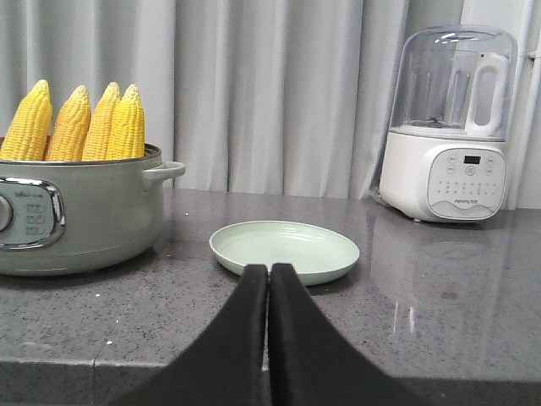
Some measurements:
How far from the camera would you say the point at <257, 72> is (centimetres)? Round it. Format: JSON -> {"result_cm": 92}
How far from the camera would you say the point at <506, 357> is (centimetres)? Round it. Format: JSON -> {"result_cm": 39}
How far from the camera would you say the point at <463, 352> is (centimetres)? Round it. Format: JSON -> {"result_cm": 39}
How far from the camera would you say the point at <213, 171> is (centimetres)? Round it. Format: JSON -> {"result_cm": 95}
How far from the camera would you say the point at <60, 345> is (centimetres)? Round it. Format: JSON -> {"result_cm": 36}
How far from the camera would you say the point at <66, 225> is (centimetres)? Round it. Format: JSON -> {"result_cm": 44}
